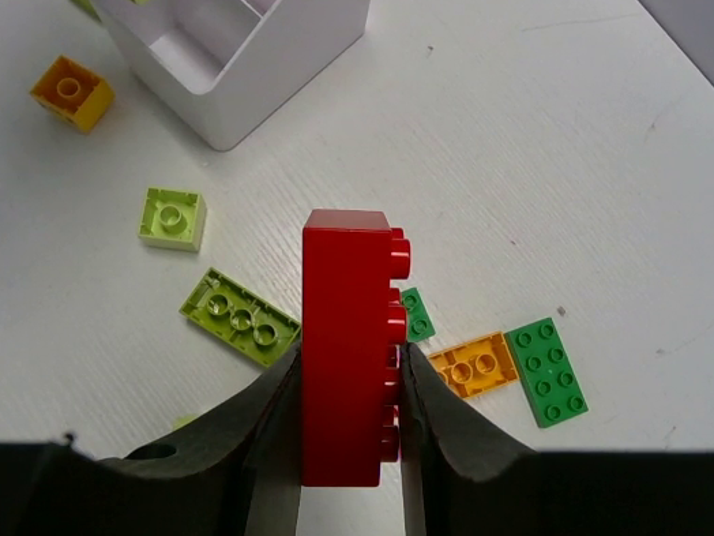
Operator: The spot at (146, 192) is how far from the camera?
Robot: 32.1 centimetres
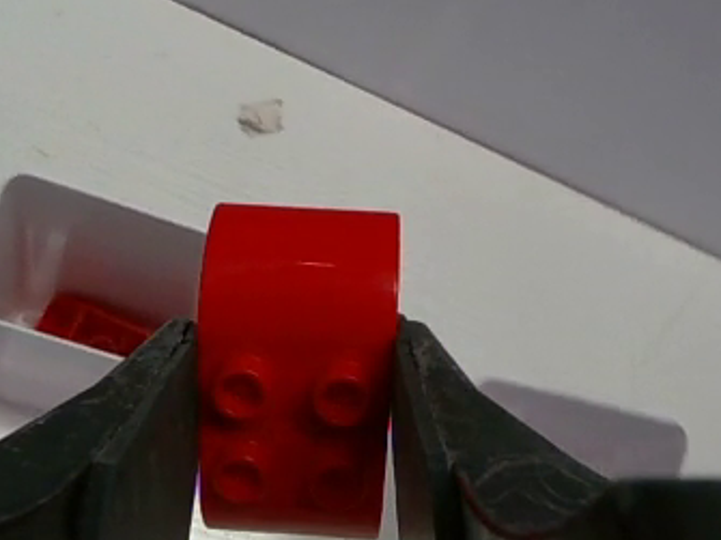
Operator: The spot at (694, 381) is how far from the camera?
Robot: 52.1 centimetres
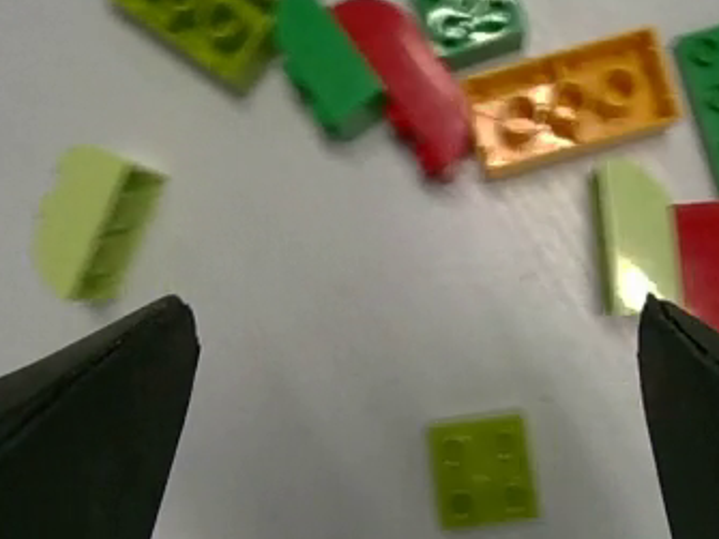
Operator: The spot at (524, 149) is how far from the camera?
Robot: 26.8 centimetres
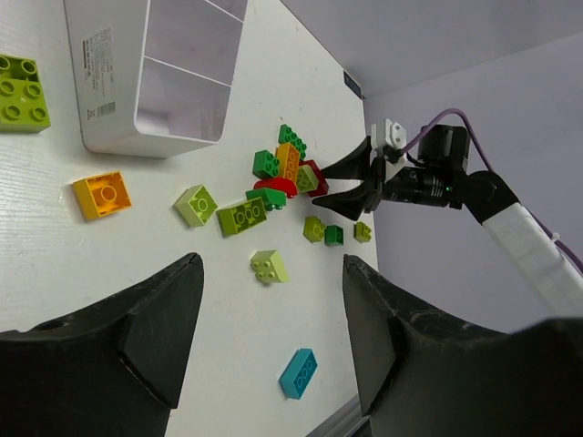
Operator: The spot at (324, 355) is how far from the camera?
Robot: 59.3 centimetres
